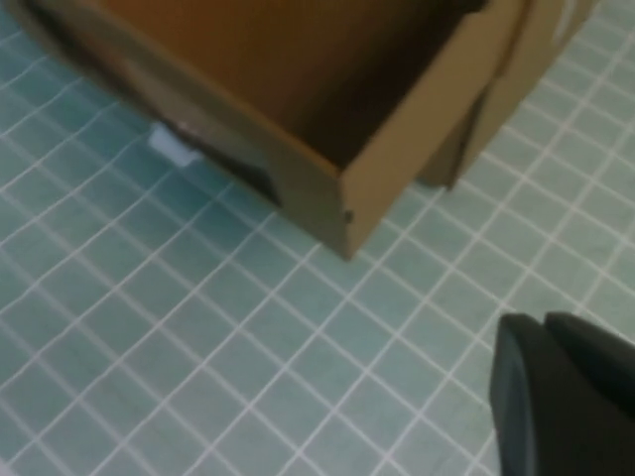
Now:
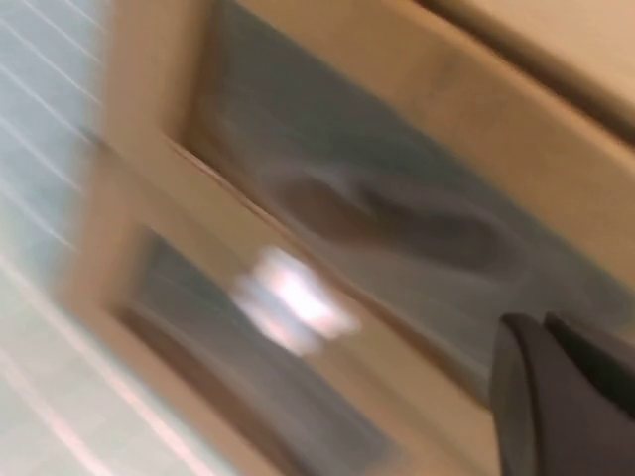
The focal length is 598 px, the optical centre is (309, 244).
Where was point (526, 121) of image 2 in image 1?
out of view
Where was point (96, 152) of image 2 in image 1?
out of view
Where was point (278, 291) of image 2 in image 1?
out of view
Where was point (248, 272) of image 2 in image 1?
out of view
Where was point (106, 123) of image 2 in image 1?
out of view
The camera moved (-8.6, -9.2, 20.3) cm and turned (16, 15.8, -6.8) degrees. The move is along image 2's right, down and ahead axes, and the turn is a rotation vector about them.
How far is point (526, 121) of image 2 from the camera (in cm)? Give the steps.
In image 1: out of view, so can't triangulate
Estimated depth ≈ 17.0 cm
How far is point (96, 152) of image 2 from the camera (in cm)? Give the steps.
In image 1: out of view, so can't triangulate
Estimated depth ≈ 29.8 cm
